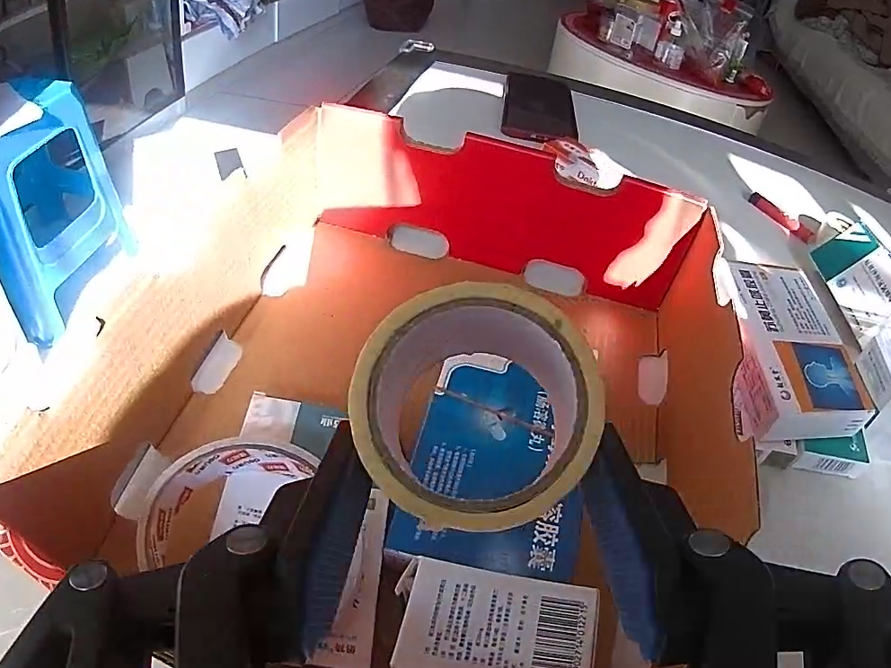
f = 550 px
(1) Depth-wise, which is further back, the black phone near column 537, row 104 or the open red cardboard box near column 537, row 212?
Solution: I'd go with the black phone.
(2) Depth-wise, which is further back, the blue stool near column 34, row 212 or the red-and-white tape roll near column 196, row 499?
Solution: I'd go with the blue stool.
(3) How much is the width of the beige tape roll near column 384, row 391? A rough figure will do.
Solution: Maybe 44 mm.
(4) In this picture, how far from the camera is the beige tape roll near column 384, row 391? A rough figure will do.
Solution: 101 mm.
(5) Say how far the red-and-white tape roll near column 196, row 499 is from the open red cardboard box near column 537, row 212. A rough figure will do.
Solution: Roughly 234 mm in a straight line.
